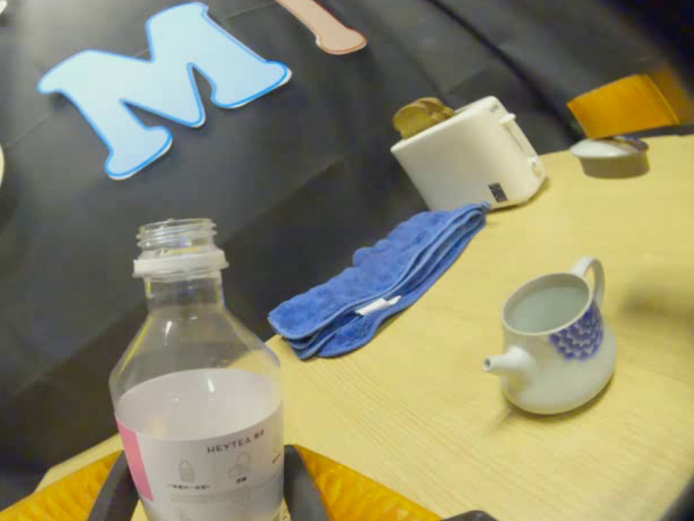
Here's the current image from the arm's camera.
Operator: I want to know how far the spot at (383, 395) is from the camera. Measure in millimetres.
Robot: Around 311 millimeters.
Operator: Check whether the spot at (411, 70) lies at a greater depth than the spot at (258, 114).
Robot: Yep.
Operator: Pick the farther one: the spot at (194, 388) or the spot at (8, 379).
Robot: The spot at (8, 379).
Operator: From this vantage point, how far off is the spot at (290, 487) (millimetres)?
Robot: Around 106 millimeters.
Operator: the depth at the spot at (238, 426) (millimetres)?
Robot: Around 88 millimeters.
